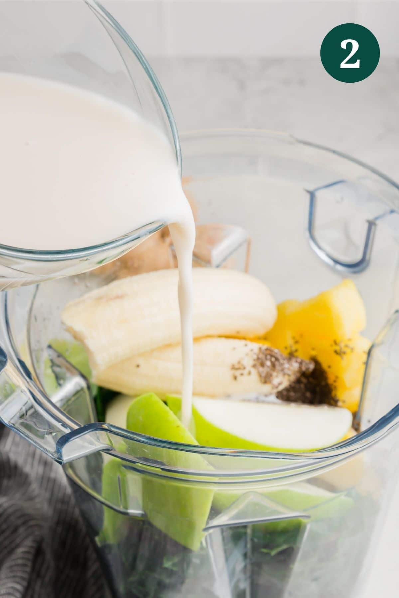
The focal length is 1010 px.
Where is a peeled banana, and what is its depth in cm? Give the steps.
Pixel: (209, 369)
Edge pixels: (94, 376), (312, 365)
Apparent span = √((312 - 94)² + (376 - 365)²) = 218 px
Real span ≈ 9.4 cm
Depth = focal length · real span / apparent span = 1010 · 9.4 / 218 = 43.6 cm
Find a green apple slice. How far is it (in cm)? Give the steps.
Pixel: (267, 423)
Edge pixels: (168, 405), (349, 429)
Apparent span = √((349 - 168)² + (429 - 405)²) = 183 px
Real span ≈ 7.3 cm
Depth = focal length · real span / apparent span = 1010 · 7.3 / 183 = 40.3 cm
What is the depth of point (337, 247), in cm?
49.0
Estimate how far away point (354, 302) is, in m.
0.455
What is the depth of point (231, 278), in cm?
46.0
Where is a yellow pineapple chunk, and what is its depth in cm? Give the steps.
Pixel: (327, 337)
Edge pixels: (303, 301), (359, 397)
Apparent span = √((359 - 303)² + (397 - 301)²) = 111 px
Real span ≈ 5.0 cm
Depth = focal length · real span / apparent span = 1010 · 5.0 / 111 = 45.5 cm
